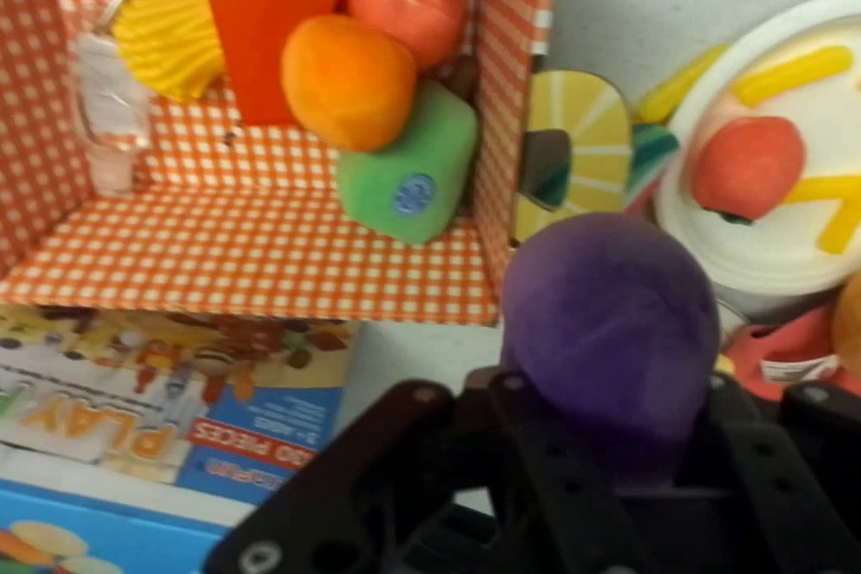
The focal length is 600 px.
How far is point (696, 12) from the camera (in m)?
0.301
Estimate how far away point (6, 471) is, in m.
0.261
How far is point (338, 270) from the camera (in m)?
0.311
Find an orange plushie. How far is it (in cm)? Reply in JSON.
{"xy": [349, 70], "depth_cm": 23.6}
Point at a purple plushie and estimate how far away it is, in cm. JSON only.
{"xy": [612, 328], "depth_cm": 11.8}
